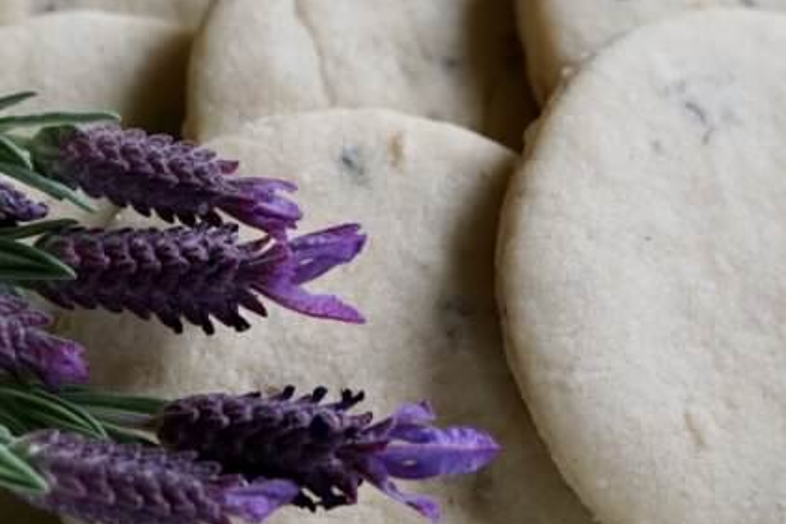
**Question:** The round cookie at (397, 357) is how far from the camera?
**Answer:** I'd say 10.5 inches.

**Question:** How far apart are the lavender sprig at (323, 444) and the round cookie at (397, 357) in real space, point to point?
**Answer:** Best guess: 1.3 inches.

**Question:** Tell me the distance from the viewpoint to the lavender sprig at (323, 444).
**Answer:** Depth: 9.2 inches.

